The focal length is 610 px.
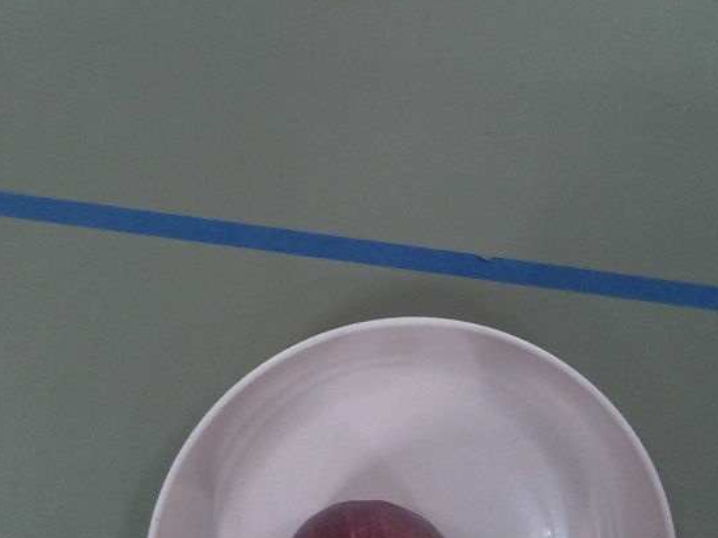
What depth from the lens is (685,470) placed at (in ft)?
0.843

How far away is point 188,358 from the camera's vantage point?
0.825 feet

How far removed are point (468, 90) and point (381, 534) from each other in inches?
7.04

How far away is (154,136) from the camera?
0.823 ft

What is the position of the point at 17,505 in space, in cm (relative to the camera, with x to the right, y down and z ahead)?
(-14.4, 10.0, 25.0)

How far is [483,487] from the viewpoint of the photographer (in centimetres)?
24.6

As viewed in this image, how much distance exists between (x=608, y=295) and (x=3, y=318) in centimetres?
25.3

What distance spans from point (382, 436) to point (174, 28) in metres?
0.188

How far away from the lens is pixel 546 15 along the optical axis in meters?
0.255

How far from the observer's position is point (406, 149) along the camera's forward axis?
253 mm

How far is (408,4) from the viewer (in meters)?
0.253

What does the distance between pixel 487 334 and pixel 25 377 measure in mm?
190

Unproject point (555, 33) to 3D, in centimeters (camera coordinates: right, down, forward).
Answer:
(8.1, -9.8, 25.6)

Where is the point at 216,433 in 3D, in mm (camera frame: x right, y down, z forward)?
(-54, 62, 226)

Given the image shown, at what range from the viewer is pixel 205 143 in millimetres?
251

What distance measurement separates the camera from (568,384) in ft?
0.763

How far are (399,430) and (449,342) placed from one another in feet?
0.143

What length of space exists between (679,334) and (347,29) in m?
0.188
